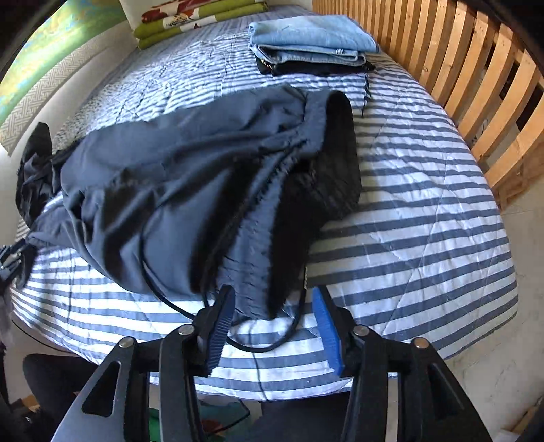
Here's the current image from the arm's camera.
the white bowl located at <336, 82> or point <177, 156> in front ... Not in the image
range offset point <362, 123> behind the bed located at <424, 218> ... 5cm
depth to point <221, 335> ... 8cm
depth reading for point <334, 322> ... 8cm
